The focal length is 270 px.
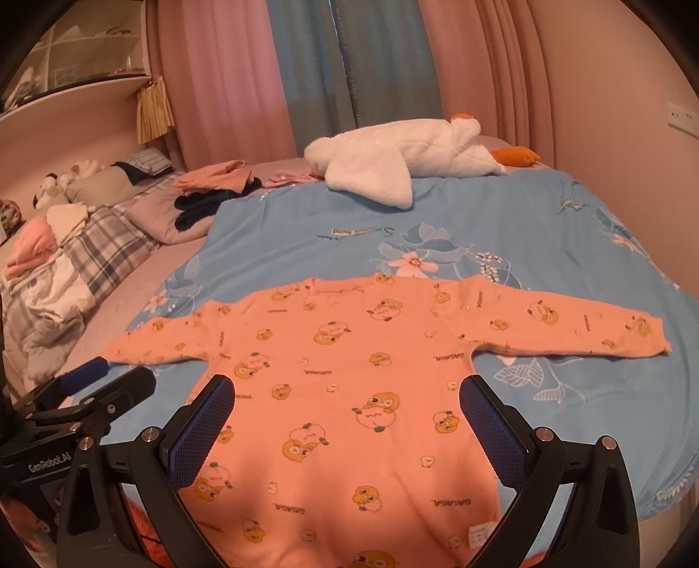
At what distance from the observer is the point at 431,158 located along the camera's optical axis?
62.6 cm

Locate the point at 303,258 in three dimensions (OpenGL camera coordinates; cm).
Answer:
(-9.5, 8.9, -55.4)

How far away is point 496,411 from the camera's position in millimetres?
80

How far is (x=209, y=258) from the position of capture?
0.655 meters

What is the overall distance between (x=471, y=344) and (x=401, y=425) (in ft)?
0.405

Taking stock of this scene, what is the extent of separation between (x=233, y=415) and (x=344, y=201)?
583 mm

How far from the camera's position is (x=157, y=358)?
0.365m

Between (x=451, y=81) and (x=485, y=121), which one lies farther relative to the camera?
(x=485, y=121)

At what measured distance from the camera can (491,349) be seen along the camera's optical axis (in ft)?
0.919

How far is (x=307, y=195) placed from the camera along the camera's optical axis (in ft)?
2.372

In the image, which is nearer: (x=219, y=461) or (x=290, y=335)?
(x=219, y=461)

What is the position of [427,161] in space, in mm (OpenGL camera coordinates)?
(210, 371, -628)

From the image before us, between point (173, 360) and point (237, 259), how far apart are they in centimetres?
32.5

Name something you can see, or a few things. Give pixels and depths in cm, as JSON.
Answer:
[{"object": "blanket", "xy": [503, 219], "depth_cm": 50.9}]

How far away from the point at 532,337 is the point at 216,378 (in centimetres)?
33.6

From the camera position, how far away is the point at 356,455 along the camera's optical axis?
221 millimetres

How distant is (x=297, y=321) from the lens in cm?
39.5
